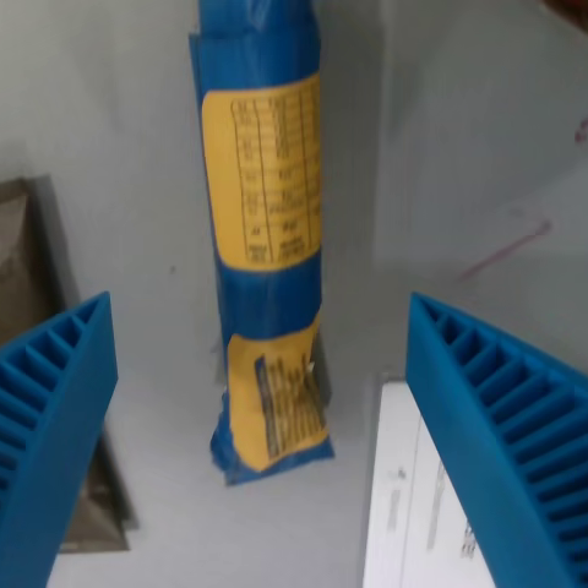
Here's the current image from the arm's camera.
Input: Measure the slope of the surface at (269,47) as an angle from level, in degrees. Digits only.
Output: 6
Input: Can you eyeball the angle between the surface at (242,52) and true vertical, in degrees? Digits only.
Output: 65
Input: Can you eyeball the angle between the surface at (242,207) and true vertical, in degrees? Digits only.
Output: 62
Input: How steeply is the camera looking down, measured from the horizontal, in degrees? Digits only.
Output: 67
